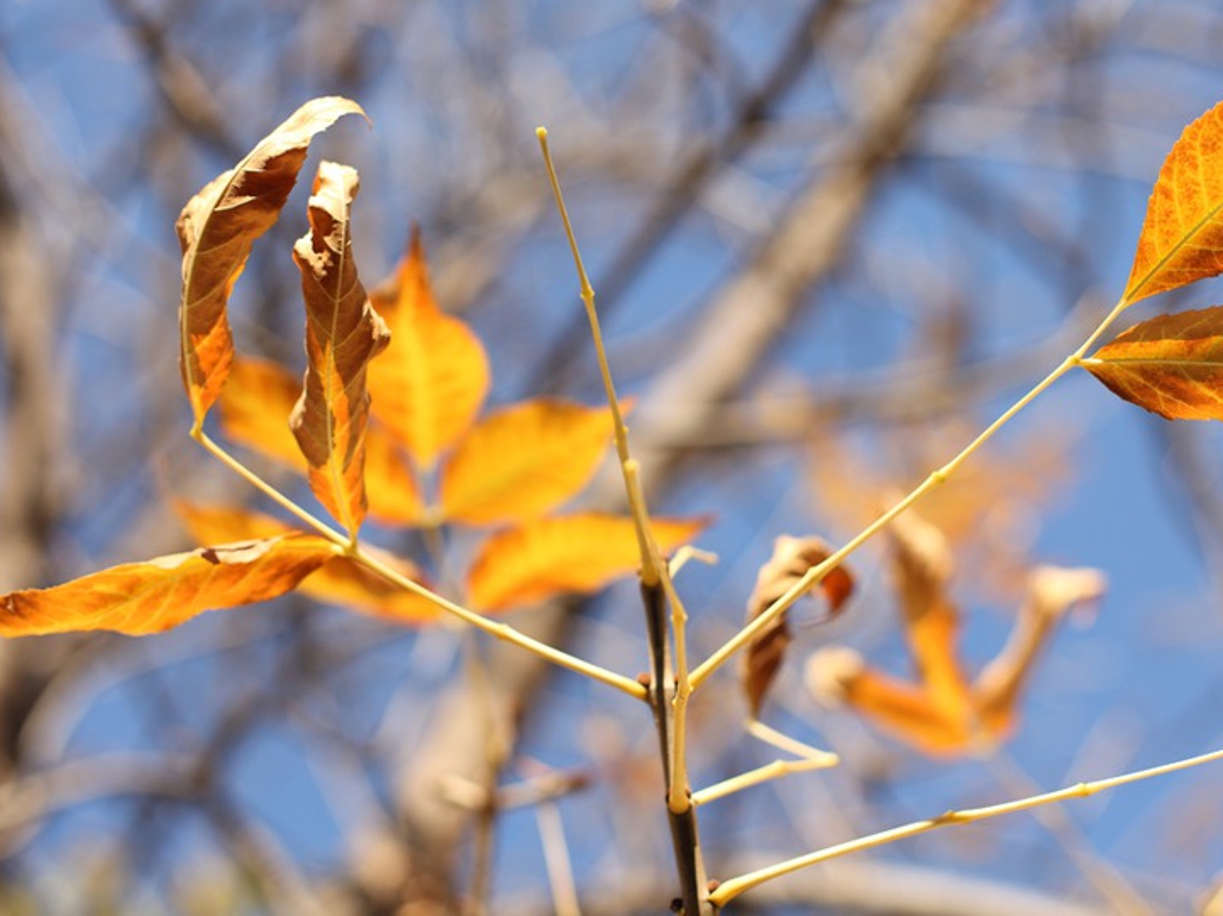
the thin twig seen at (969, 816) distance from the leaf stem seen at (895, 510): 2.6 in
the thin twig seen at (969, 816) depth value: 14.1 in
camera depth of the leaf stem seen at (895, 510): 13.8 in
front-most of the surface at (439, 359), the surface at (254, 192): the surface at (254, 192)
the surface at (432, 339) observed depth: 17.2 in
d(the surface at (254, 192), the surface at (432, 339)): 4.1 in
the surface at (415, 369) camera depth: 17.5 in
